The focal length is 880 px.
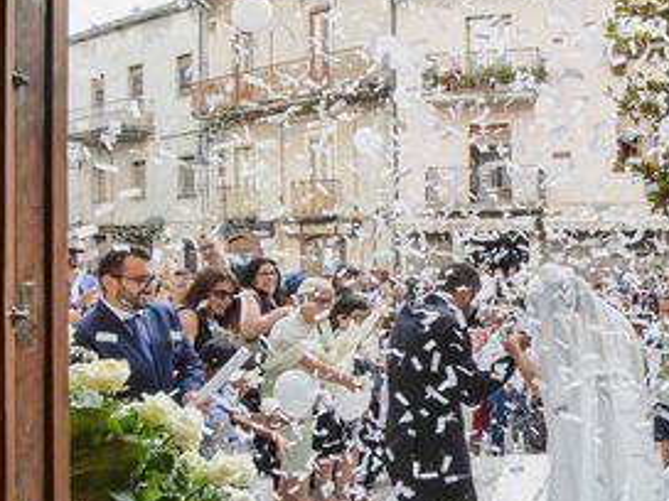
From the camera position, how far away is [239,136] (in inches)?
215

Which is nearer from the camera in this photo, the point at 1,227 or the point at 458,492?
the point at 1,227

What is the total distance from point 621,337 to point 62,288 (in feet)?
6.67

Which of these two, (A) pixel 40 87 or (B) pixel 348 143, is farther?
(B) pixel 348 143

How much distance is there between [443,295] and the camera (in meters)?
3.86

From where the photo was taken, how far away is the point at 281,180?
4.91 metres

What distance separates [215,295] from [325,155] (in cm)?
116

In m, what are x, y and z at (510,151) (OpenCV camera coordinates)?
(0.72, -0.40, 3.49)

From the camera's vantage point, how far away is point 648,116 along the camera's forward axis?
3106 mm

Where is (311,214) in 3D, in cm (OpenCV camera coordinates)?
(-12, -21, 518)

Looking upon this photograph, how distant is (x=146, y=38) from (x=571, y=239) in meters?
5.65

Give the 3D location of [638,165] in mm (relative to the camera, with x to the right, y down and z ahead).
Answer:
(1114, -311, 3097)

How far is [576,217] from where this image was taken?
148 inches

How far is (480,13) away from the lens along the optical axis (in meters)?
3.11

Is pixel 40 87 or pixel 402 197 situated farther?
pixel 402 197

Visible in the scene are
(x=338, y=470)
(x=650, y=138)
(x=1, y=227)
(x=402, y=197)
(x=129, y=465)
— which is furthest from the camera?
(x=338, y=470)

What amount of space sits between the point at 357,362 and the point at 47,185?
4.35 meters

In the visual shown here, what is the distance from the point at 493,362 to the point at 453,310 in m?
0.40

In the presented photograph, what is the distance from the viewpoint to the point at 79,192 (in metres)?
9.55

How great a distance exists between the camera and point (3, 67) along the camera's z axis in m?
1.44

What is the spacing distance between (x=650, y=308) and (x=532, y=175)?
228 centimetres

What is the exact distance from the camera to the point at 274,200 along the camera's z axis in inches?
214

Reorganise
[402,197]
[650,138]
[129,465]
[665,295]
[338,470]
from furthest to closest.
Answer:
[338,470] > [665,295] > [402,197] > [650,138] > [129,465]
